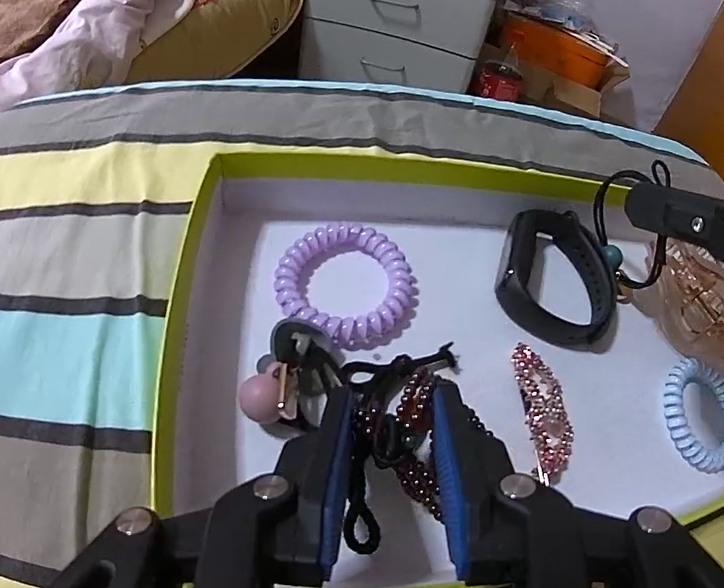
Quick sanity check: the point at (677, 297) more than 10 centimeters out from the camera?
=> Yes
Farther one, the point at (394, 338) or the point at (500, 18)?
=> point at (500, 18)
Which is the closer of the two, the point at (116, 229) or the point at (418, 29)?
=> point at (116, 229)
